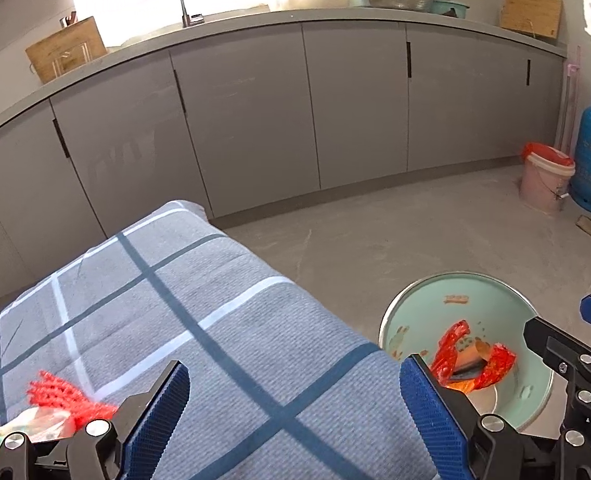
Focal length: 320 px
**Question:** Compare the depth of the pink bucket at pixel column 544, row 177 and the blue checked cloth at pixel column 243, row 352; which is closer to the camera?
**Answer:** blue checked cloth

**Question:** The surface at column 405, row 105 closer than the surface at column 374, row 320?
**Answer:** No.

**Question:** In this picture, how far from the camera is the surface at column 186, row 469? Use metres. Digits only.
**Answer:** 0.148

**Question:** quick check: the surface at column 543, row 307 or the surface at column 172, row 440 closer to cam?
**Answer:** surface at column 172, row 440

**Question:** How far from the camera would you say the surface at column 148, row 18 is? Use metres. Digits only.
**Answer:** 1.098

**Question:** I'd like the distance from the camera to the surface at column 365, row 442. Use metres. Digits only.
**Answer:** 0.152

